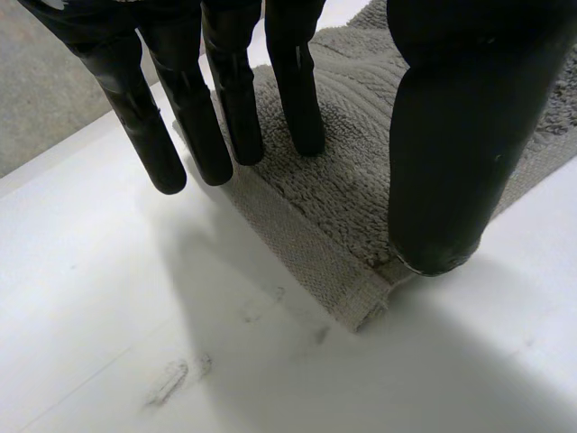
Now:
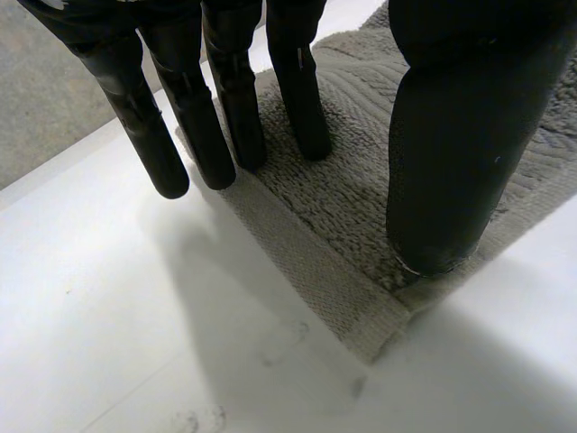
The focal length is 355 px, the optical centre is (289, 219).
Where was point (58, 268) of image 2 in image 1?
[62, 246]
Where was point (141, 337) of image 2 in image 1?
[139, 303]
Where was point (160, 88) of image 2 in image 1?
[159, 83]
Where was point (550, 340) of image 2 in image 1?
[477, 295]
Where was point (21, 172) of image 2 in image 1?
[22, 160]
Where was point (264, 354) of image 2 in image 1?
[246, 312]
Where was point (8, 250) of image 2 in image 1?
[14, 231]
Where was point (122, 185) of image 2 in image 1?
[122, 171]
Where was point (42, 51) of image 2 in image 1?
[44, 41]
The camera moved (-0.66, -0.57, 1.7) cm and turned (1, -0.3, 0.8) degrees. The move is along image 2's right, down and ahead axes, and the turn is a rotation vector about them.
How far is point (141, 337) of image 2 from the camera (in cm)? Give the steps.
Match in image 1: (139, 303)
Lens distortion: small
Without the rotation = (139, 303) rotated by (-1, 0.3, -0.8) degrees = (142, 311)
Shift in y = 311 - 337 = -26 px
Pixels from centre = 311 - 219 = 92 px
Depth = (focal length * move down - pixels from centre * move ahead) / shift = (355 * (-0.57) - 92 * 1.7) / (-26) = (-202.35 - 156.4) / (-26) = -358.75 / (-26) = 13.8 cm
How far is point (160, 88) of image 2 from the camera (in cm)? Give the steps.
Match in image 1: (159, 83)
Lens distortion: small
Without the rotation = (159, 83) rotated by (-1, 0.3, -0.8) degrees = (160, 92)
Shift in y = 92 - 88 = 4 px, too small to triangulate
Estimated depth: about 56.9 cm
